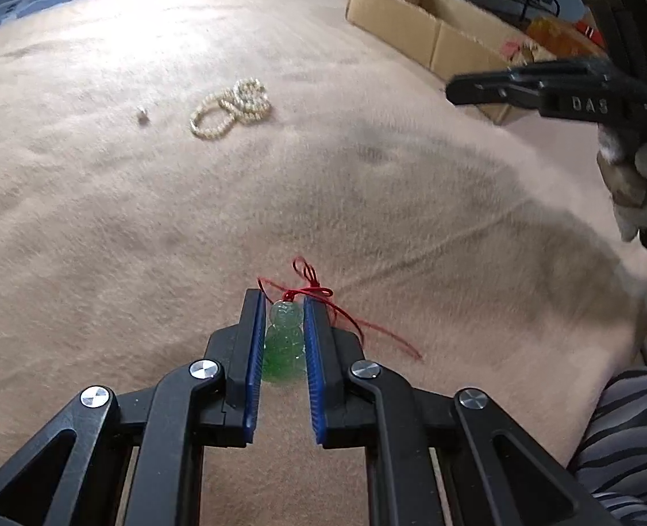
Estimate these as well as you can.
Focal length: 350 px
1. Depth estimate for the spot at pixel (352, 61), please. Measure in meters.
0.316 meters
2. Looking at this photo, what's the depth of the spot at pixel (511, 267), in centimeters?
21.1 centimeters
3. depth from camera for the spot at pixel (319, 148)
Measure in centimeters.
23.2 centimeters
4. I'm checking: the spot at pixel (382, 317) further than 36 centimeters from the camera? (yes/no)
no
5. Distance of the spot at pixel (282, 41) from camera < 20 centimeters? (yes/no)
no
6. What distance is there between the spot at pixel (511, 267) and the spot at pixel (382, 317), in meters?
0.102 meters
